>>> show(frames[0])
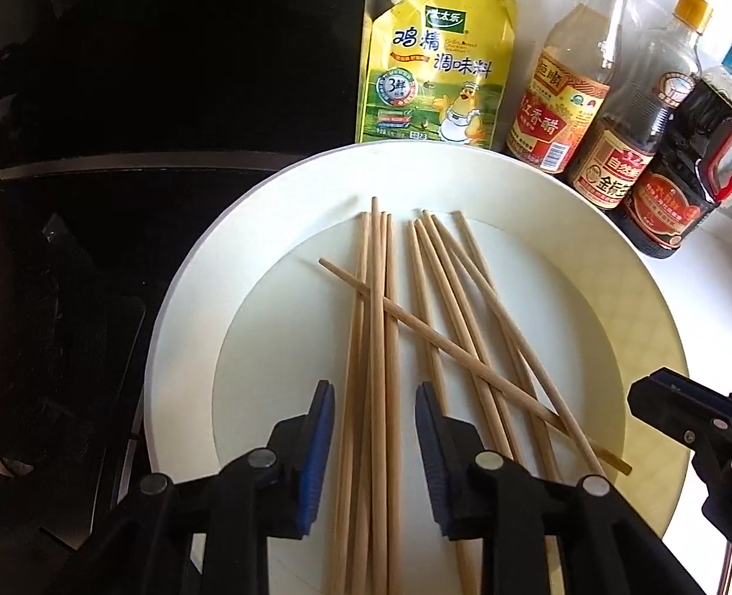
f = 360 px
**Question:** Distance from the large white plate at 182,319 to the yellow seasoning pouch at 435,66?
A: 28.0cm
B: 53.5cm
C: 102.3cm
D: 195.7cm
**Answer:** A

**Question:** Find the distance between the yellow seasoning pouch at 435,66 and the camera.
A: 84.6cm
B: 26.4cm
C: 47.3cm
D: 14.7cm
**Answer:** B

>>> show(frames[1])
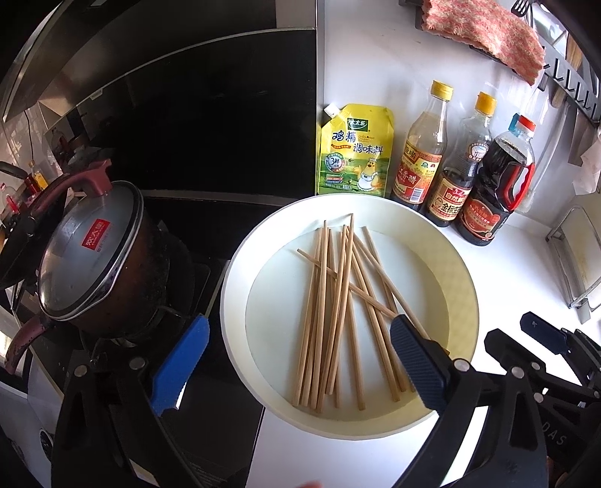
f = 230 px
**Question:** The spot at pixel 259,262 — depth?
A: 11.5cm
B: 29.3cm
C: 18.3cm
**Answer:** B

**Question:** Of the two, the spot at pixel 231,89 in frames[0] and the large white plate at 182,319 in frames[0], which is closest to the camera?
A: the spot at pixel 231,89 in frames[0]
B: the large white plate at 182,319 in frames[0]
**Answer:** B

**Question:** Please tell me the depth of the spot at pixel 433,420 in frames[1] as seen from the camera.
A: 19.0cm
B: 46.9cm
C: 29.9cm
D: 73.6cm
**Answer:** A

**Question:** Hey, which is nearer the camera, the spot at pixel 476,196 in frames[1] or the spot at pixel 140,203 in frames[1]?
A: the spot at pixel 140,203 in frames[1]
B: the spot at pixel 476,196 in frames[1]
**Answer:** A

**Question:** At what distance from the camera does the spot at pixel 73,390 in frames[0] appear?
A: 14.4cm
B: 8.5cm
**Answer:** A

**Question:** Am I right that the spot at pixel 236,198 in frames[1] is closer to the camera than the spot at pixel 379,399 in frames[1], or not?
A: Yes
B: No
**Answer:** B

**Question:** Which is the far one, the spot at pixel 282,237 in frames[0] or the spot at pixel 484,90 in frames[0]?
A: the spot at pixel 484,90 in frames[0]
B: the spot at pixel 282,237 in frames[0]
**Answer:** A

